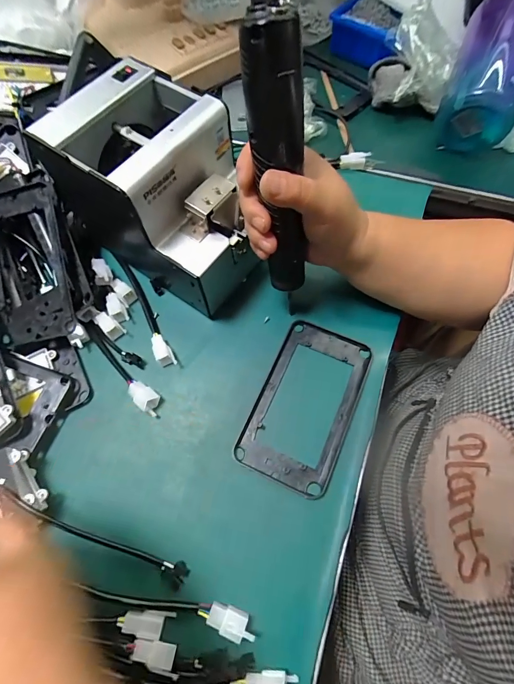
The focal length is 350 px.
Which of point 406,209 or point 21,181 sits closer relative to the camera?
point 21,181

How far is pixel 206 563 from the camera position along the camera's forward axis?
292 millimetres

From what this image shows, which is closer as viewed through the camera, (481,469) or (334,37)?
(481,469)

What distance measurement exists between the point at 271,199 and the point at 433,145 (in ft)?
1.149

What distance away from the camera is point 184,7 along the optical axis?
51.5 cm

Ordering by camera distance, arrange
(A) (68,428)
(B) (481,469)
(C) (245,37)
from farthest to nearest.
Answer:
(A) (68,428) > (B) (481,469) > (C) (245,37)

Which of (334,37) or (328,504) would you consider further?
(334,37)

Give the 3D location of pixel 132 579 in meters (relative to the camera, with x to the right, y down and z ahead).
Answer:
(-0.100, 0.190, 0.280)

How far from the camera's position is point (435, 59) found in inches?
17.58

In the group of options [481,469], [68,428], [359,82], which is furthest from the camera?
[359,82]

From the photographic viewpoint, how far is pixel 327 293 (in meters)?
0.395

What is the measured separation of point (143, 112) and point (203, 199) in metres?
0.127

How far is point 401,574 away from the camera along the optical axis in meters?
0.325

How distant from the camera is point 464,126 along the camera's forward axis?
0.423 meters

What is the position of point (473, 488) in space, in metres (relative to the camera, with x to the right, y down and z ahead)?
(0.150, 0.102, 0.244)

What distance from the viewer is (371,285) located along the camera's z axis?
1.097 feet

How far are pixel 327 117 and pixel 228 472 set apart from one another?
48.6 cm

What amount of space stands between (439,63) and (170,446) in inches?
22.24

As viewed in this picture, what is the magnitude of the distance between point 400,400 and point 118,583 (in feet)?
1.231

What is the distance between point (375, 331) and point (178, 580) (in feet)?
0.958

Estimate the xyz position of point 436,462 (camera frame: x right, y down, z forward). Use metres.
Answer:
(0.148, 0.100, 0.290)

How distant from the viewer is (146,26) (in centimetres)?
51.6

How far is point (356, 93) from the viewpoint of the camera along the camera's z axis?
52.2cm
